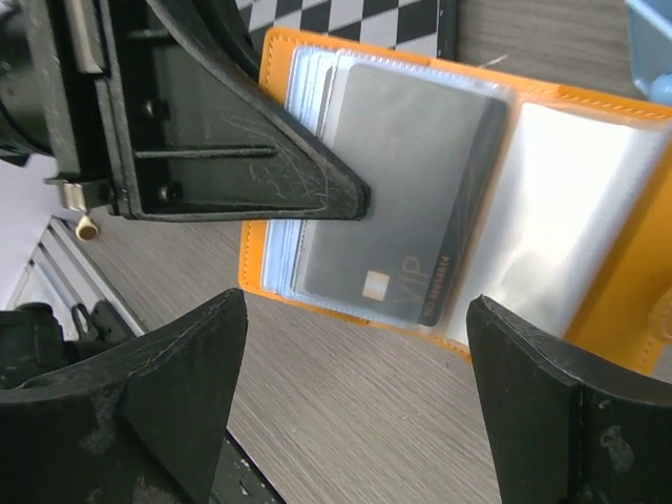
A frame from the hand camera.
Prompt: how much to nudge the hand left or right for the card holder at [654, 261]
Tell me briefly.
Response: Around 9.2 centimeters right.

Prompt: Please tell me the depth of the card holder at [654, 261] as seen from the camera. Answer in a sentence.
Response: The card holder at [654, 261] sits about 13.8 centimeters away.

